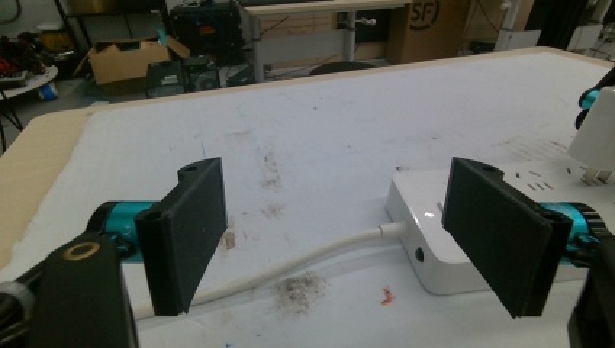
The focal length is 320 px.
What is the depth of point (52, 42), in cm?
243.5
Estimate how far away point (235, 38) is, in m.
2.579
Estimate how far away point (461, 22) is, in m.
2.479
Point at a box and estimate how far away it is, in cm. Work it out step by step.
Pixel: (428, 23)
Opposite edges: (389, 31), (463, 31)
Size in the image = 463 - 389 = 74 px
True size: about 58.5 cm
Distance from the camera = focal length * true size / size in the image = 320 * 58.5 / 74 = 253.0 cm
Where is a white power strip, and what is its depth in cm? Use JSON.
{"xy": [547, 180], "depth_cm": 23.0}
